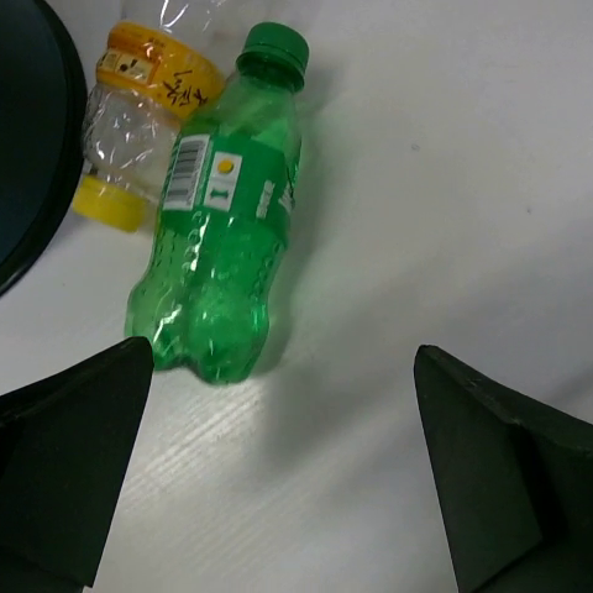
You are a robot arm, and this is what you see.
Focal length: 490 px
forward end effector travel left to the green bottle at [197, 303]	1.6 inches
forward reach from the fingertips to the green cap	5.6 inches
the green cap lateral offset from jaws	Left 0.3 inches
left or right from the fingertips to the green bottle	Left
